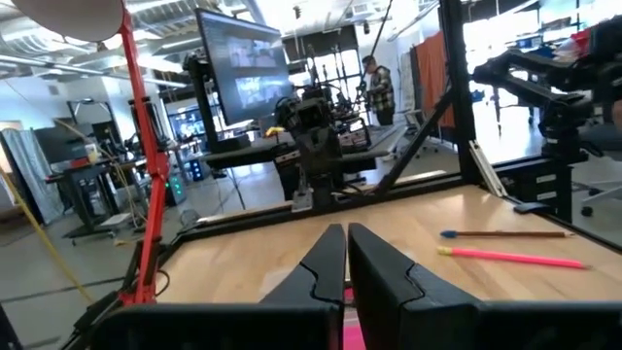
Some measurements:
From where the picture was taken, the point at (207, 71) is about 1.331 m away.
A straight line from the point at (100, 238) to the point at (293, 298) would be 5.201 m long.
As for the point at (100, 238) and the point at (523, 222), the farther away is the point at (100, 238).
